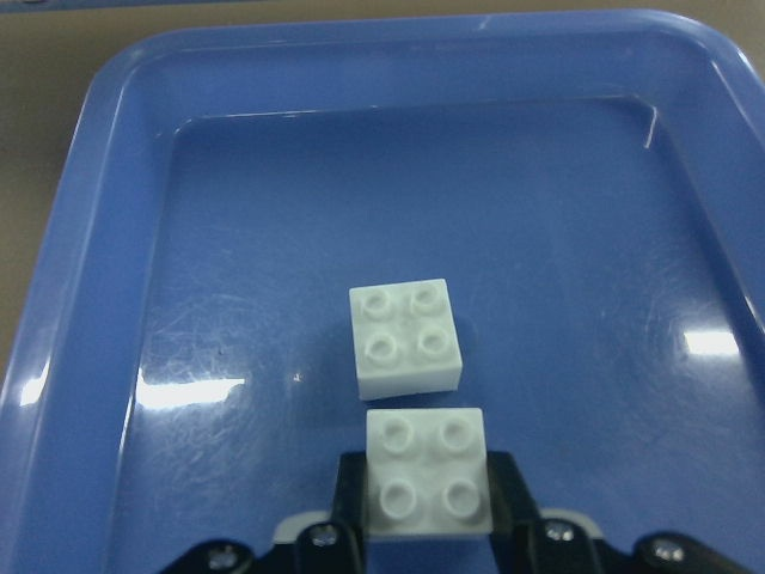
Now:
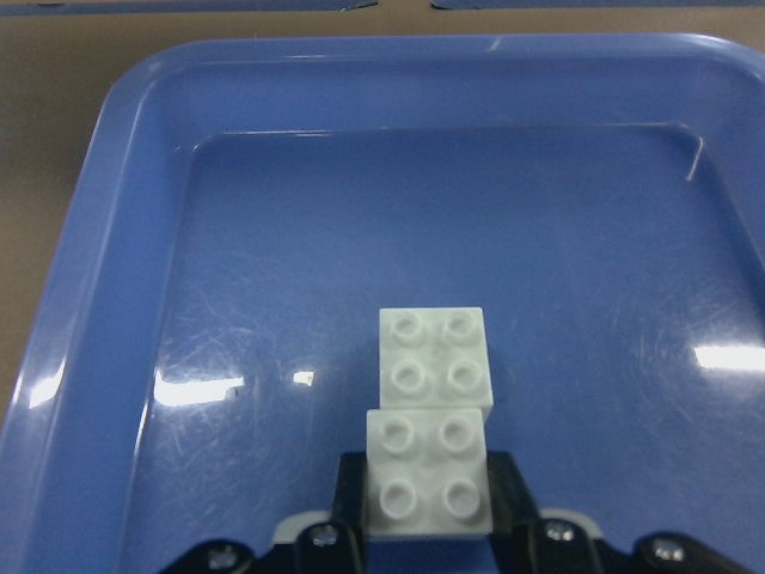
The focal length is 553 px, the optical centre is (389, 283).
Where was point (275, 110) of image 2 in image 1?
[252, 94]
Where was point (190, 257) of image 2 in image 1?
[176, 234]
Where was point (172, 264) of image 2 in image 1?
[159, 242]
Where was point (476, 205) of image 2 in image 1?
[445, 178]
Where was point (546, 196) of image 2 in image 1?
[512, 168]
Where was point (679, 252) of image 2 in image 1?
[636, 216]
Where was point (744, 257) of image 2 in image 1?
[696, 219]
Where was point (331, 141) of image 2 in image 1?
[307, 122]
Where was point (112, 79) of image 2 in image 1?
[96, 69]
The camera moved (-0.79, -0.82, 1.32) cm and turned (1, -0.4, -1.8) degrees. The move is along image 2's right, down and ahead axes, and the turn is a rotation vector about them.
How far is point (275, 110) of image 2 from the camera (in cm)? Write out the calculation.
Same point in image 1: (252, 94)
Lens distortion: small
Without the rotation = (252, 94) rotated by (-1, 0.4, 1.8) degrees = (263, 101)
Parallax in x = 263 − 275 = -12 px
Pixels from centre = 263 − 389 = -126 px
Depth = (focal length × move right − pixels from centre × move ahead) / parallax = (553 × (-0.79) − (-126) × 1.32) / (-12) = (-436.87 − (-166.32)) / (-12) = -270.55 / (-12) = 22.5 cm
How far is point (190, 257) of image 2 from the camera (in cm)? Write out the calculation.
Same point in image 1: (176, 234)
Lens distortion: small
Without the rotation = (176, 234) rotated by (-1, 0.4, 1.8) degrees = (182, 237)
Parallax in y = 237 − 257 = -20 px
Pixels from centre = 237 − 283 = -46 px
Depth = (focal length × move down − pixels from centre × move ahead) / parallax = (553 × (-0.82) − (-46) × 1.32) / (-20) = (-453.46 − (-60.72)) / (-20) = -392.74 / (-20) = 19.6 cm
